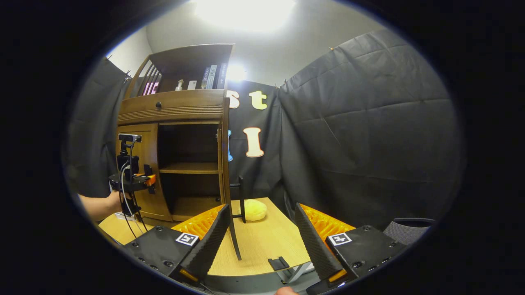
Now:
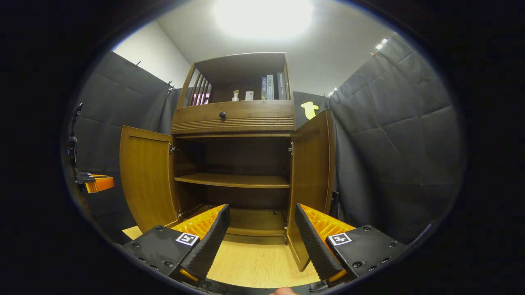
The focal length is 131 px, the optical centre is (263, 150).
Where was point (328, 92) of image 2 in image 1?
[279, 83]
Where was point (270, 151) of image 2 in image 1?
[209, 140]
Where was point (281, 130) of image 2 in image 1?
[210, 118]
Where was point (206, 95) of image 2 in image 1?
[155, 84]
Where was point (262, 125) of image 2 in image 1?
[192, 114]
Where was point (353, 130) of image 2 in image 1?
[297, 120]
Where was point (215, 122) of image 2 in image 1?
[153, 111]
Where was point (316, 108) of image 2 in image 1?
[263, 97]
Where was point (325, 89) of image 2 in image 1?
[277, 80]
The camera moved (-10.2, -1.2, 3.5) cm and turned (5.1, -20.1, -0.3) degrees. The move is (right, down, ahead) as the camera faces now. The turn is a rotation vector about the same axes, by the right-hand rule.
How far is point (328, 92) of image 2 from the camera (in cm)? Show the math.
Match in image 1: (279, 83)
Lens distortion: too large to triangulate
Estimated depth: about 142.9 cm
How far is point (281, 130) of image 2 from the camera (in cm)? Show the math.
Match in image 1: (210, 118)
Lens distortion: too large to triangulate
Estimated depth: about 48.1 cm
